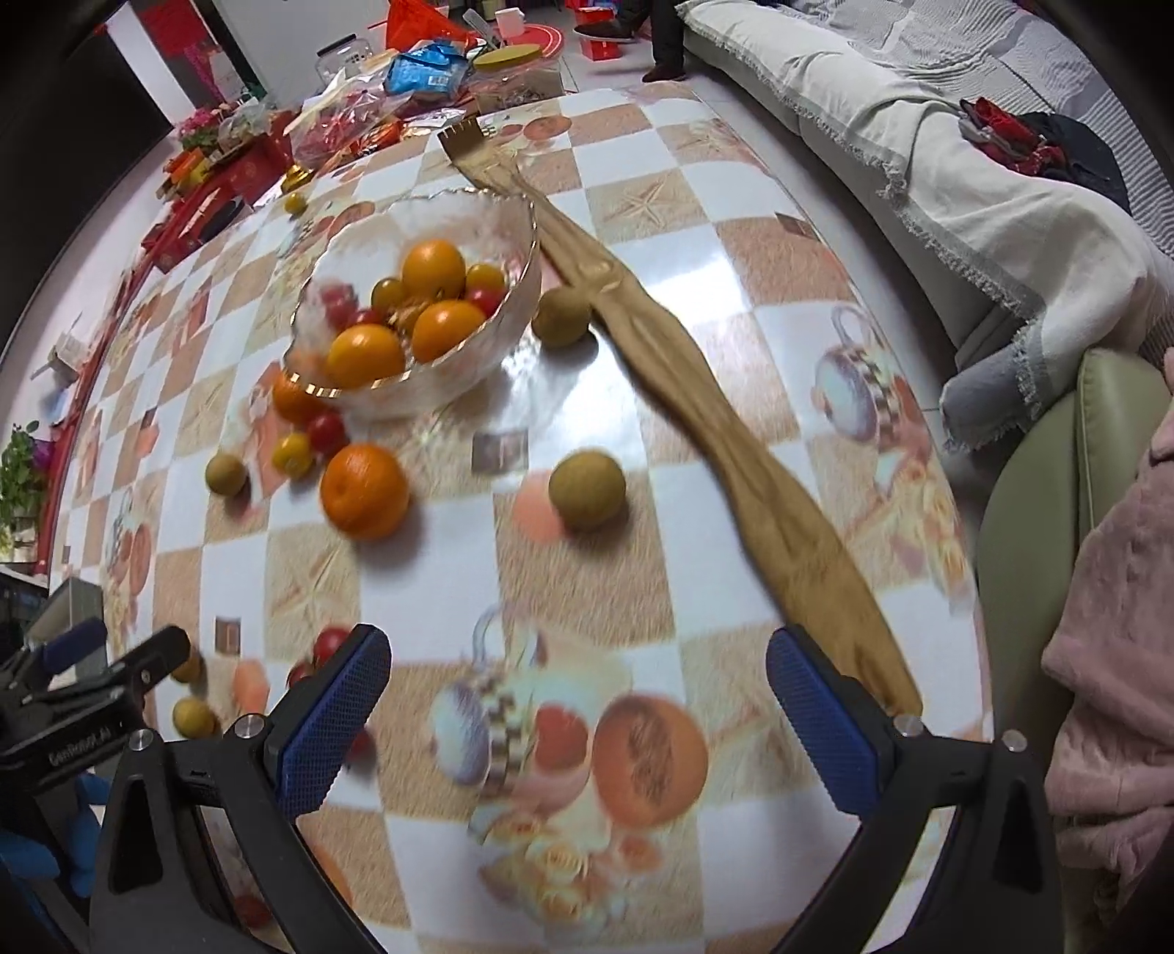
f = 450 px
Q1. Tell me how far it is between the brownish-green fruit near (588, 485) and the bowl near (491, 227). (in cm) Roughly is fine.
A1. roughly 15 cm

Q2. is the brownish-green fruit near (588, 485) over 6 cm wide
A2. nope

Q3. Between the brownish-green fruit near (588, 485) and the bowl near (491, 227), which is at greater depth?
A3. the bowl

